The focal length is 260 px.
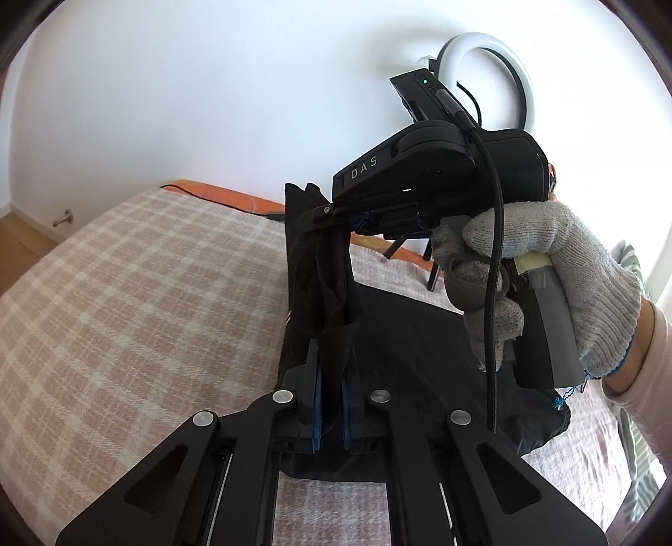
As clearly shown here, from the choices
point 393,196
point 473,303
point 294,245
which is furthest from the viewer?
point 294,245

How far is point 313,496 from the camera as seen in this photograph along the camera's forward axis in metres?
0.114

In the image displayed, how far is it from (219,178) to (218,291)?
311 millimetres

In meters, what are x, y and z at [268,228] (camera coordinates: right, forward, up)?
(-0.091, 0.358, 0.072)

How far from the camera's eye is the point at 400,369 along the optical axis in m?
0.217

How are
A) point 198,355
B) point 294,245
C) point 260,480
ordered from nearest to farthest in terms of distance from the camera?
point 260,480 < point 198,355 < point 294,245

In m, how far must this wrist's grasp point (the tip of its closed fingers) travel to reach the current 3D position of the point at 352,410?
0.057

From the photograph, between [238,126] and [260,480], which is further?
[238,126]

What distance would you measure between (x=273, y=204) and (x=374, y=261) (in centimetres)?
21.4

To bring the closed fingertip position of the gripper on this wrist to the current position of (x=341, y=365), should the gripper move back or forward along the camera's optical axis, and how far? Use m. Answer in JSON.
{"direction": "back", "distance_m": 0.035}

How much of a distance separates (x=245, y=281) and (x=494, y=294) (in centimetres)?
22.4

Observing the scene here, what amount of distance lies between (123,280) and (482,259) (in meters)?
0.282

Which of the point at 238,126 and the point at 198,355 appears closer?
the point at 198,355

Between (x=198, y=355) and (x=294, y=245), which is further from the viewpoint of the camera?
(x=294, y=245)

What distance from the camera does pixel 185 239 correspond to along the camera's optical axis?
271mm

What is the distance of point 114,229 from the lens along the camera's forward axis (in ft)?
0.768

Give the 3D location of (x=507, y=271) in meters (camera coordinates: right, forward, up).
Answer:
(0.091, 0.111, 0.004)

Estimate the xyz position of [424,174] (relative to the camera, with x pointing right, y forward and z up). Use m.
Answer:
(0.047, 0.116, 0.052)

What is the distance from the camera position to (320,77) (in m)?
0.334

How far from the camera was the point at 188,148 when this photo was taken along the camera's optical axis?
40.0 cm

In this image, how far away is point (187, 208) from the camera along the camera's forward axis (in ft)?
1.083

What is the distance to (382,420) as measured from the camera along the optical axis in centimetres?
7.0

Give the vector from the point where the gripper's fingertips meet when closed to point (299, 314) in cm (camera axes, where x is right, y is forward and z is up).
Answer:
(-2.0, 2.9, 1.2)

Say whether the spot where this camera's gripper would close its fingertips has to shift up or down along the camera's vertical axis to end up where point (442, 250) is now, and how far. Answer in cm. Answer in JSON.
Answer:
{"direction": "up", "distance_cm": 5.0}

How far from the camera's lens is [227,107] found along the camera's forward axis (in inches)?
14.19

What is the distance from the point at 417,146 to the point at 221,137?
16.77 inches

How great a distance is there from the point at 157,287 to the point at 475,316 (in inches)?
9.75
